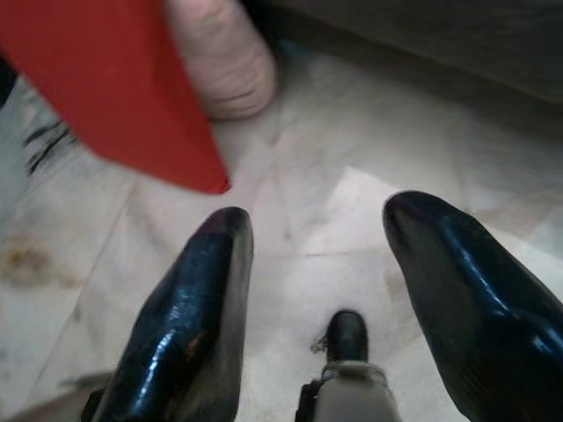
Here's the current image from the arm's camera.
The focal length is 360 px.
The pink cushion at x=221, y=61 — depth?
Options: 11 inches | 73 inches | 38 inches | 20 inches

20 inches

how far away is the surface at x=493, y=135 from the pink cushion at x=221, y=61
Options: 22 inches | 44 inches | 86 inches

22 inches

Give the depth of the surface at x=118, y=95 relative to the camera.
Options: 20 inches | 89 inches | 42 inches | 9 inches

20 inches

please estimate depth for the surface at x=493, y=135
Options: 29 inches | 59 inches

29 inches

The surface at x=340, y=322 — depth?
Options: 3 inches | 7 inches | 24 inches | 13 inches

24 inches

